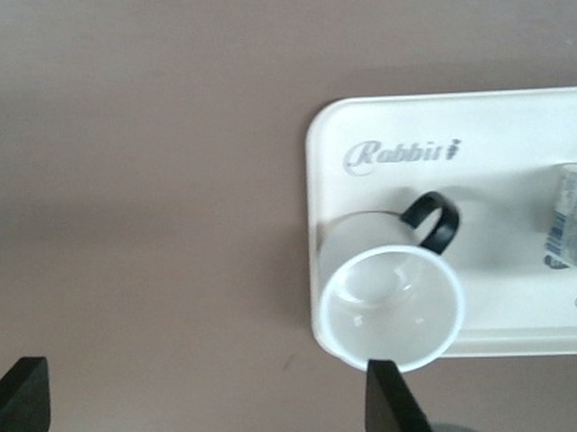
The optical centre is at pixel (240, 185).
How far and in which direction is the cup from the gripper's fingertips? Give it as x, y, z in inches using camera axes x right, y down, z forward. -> (5.3, 1.6, 10.9)
